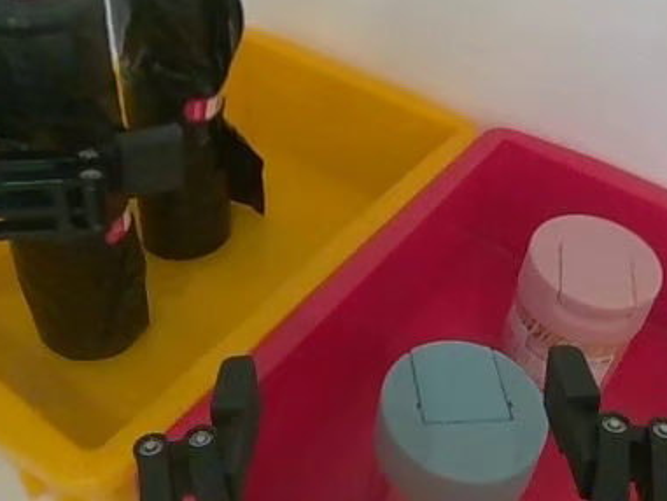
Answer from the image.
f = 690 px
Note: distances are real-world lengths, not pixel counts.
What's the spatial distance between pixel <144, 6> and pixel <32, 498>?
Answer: about 185 millimeters
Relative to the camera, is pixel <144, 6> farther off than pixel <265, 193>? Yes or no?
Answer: no
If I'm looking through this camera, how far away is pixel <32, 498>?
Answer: about 260 millimeters
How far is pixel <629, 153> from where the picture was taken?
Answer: about 316 millimeters
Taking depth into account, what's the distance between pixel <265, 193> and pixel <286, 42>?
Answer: about 86 millimeters
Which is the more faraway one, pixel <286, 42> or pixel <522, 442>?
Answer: pixel <286, 42>
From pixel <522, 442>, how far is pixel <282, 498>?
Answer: about 107 millimeters
